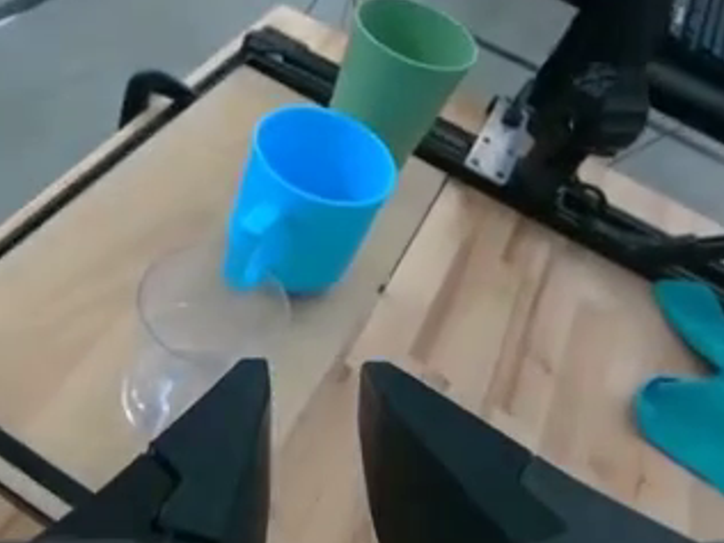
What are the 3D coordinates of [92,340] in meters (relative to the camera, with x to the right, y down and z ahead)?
(-0.170, 0.043, 0.449)

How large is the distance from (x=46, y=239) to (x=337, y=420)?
0.882 feet

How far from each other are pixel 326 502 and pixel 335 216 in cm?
23.3

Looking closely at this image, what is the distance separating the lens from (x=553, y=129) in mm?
790

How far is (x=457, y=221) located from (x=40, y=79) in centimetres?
154.2

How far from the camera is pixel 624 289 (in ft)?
2.770

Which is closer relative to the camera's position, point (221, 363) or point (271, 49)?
point (221, 363)

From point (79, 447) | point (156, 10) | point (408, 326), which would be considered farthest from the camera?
point (156, 10)

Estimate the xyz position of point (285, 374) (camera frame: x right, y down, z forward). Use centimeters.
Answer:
(-4.8, 6.2, 44.8)

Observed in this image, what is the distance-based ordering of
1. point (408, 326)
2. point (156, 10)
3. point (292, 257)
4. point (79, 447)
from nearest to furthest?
point (79, 447), point (292, 257), point (408, 326), point (156, 10)

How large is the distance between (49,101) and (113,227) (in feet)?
5.130

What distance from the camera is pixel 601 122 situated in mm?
747

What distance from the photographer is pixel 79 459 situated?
0.386 meters

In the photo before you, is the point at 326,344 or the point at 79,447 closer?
the point at 79,447

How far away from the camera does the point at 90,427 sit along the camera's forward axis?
404mm

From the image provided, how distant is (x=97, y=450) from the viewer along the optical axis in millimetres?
396

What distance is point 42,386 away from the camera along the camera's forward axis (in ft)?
1.355

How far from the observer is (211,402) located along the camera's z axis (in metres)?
0.088

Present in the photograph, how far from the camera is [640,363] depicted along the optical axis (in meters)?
0.774

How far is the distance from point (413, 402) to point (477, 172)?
31.32 inches

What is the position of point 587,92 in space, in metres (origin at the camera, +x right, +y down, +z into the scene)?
(0.209, -0.170, 0.739)

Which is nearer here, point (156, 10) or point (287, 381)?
point (287, 381)

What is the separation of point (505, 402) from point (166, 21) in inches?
78.68
